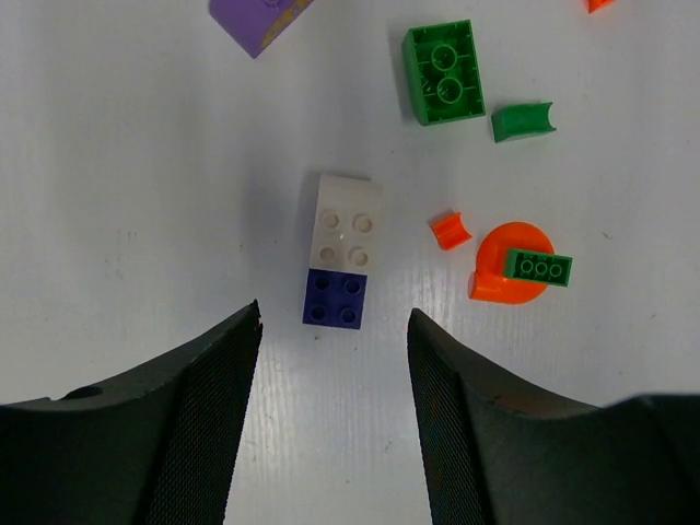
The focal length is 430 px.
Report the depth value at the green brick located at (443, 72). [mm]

roughly 214mm

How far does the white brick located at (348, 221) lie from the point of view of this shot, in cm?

roughly 20.6cm

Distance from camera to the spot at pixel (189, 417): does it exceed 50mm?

yes

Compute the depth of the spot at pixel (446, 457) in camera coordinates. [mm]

roughly 89mm

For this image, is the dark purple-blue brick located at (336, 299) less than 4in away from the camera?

no

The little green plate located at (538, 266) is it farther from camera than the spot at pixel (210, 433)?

yes

